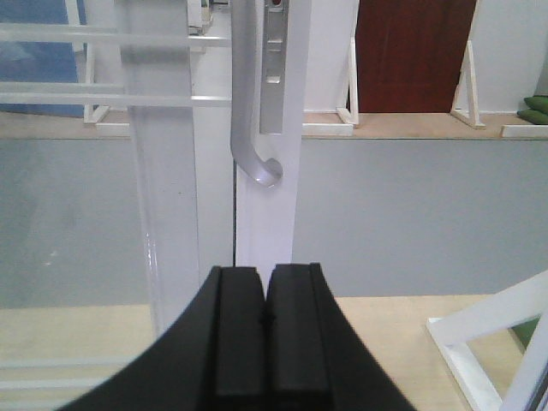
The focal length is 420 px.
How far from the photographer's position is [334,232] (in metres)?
1.790

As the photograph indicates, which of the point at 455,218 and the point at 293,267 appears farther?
the point at 455,218

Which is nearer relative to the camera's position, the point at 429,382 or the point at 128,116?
the point at 128,116

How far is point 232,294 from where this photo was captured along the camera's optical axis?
10.1cm

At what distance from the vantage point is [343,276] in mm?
1538

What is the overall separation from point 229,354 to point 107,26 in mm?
443

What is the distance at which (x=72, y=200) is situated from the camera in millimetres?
549

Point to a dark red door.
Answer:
(415, 51)

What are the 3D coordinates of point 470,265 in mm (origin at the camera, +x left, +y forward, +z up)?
(-769, 1614, -299)

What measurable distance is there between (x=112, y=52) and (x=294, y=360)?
0.451m

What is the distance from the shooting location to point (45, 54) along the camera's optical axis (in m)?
0.476

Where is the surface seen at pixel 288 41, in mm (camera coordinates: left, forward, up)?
(-24, 446, 152)

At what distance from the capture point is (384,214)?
6.346 ft

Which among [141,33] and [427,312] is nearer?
[141,33]

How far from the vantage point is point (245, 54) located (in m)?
0.412

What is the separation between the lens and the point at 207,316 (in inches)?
3.59

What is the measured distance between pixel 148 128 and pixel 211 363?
44.2cm

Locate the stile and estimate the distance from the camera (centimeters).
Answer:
[266,223], 54.2 centimeters

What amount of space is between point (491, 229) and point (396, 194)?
442 millimetres
